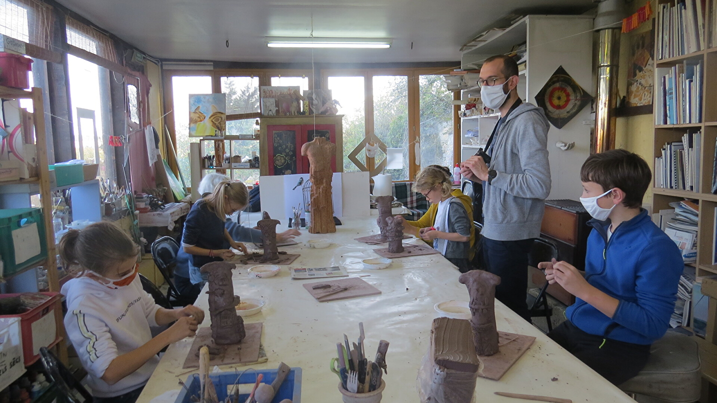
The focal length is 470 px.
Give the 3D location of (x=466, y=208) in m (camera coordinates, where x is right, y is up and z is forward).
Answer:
(0.69, -0.04, 3.05)

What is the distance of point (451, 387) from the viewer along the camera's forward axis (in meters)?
0.79

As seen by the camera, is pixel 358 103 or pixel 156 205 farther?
pixel 358 103

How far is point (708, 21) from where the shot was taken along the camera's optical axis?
266cm

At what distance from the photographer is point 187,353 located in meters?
1.46

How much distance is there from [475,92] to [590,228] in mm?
3030

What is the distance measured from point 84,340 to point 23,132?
5.74ft

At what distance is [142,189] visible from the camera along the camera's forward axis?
19.5ft

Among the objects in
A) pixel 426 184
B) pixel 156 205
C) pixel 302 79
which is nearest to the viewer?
pixel 426 184

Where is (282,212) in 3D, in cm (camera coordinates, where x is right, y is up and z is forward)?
(-63, -9, 388)

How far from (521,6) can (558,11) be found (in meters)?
0.47

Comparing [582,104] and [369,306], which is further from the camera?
[582,104]

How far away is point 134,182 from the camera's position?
18.9 ft

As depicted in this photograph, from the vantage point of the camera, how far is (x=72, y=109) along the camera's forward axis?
178 inches

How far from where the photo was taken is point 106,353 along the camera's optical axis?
4.82ft

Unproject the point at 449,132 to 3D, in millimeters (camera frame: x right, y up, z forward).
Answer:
(1469, 1115, 7621)

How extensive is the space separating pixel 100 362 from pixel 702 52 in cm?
333

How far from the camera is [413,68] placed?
743cm

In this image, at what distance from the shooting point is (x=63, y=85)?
4.33 metres

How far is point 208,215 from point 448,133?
5335 millimetres

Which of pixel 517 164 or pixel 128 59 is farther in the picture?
pixel 128 59

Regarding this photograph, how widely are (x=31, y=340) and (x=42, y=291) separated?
2.88 ft

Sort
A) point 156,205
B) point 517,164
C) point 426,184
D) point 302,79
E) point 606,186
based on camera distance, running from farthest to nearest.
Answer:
point 302,79
point 156,205
point 426,184
point 517,164
point 606,186
